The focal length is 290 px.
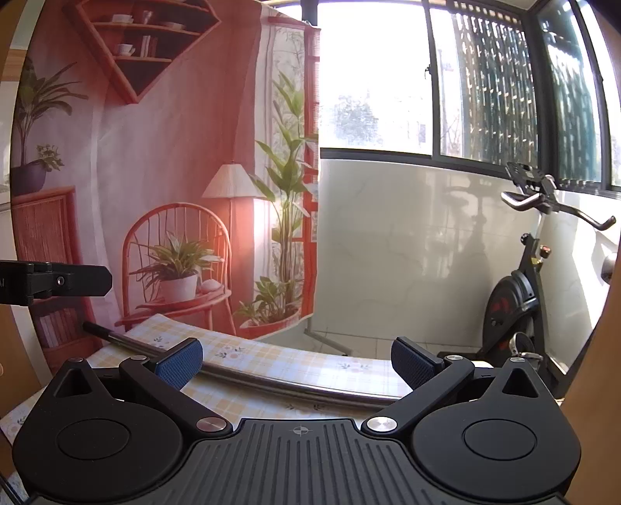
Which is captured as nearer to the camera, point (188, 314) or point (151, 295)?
point (151, 295)

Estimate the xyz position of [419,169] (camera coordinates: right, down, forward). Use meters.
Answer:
(0.615, -0.511, 1.297)

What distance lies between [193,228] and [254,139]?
399mm

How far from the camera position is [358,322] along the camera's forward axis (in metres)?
1.57

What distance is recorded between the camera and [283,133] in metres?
1.09

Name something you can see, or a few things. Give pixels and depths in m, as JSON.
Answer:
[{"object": "printed backdrop", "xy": [155, 155], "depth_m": 0.750}]

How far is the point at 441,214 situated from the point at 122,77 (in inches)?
58.10

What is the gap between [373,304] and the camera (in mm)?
1527

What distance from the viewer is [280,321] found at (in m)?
1.30

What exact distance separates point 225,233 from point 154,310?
1.199ft

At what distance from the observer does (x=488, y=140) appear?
1281 mm

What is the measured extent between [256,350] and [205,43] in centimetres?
98.8

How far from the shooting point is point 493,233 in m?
1.27

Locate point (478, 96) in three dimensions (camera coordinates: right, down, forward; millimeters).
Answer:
(1071, -1031, 1218)

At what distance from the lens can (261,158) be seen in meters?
1.04

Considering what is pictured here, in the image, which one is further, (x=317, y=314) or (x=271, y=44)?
(x=317, y=314)

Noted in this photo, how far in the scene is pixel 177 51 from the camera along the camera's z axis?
2.215 feet
